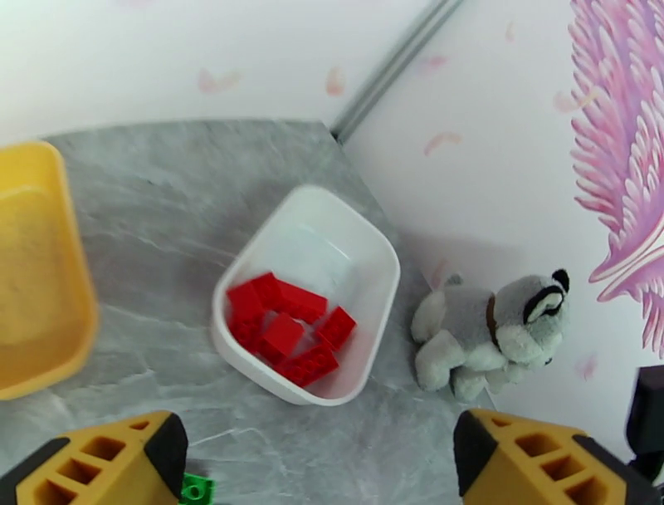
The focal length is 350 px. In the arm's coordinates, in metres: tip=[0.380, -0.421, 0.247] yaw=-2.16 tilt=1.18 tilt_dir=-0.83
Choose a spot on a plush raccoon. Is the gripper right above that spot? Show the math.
Plush raccoon: at (490, 329)
Where the gripper would land: (187, 452)
Gap right in the picture ~ 0.304 m
Gap up in the picture ~ 0.144 m
Picture right, in the arm's axes = (cos(yaw), sin(yaw)) = (cos(-2.16), sin(-2.16)) = (-0.556, -0.831)
Picture up, in the arm's axes = (-sin(yaw), cos(yaw)) = (0.831, -0.556)
Move = gap right * picture right + gap up * picture up = 0.304 * (-0.556, -0.831) + 0.144 * (0.831, -0.556) = (-0.049, -0.333) m
Goal = tip + move = (0.380, -0.421) + (-0.049, -0.333) = (0.331, -0.754) m
Distance to move = sqrt((-0.049)**2 + (-0.333)**2) = 0.337 m
Lined up (within 0.02 m)? 0.337 >= 0.02, so no
